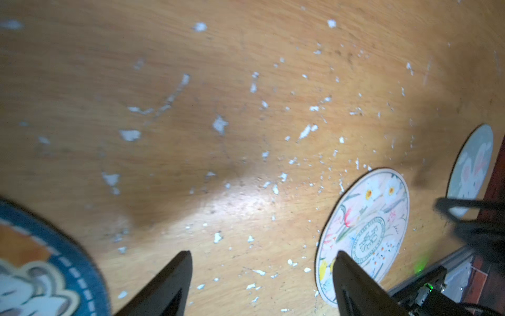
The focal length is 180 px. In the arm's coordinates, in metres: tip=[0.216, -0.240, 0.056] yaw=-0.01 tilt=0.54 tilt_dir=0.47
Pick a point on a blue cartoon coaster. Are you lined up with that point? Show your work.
Blue cartoon coaster: at (51, 282)
Where the gripper would land: (226, 216)
Gap right in the picture ≈ -0.097 m
Gap up in the picture ≈ -0.011 m
Picture right, in the arm's axes = (cos(yaw), sin(yaw)) = (cos(-0.01), sin(-0.01)) = (1.000, -0.010)
Picture up, in the arm's axes = (-sin(yaw), cos(yaw)) = (0.010, 1.000)
Move = gap right × picture right + gap up × picture up = -0.097 × (1.000, -0.010) + (-0.011) × (0.010, 1.000) = (-0.097, -0.010) m
New position = tip + move = (0.216, -0.240) + (-0.097, -0.010) = (0.119, -0.250) m
Length of the move = √((-0.097)² + (-0.010)²) = 0.098 m
Lined up (within 0.02 m)? 0.098 ≥ 0.02, so no
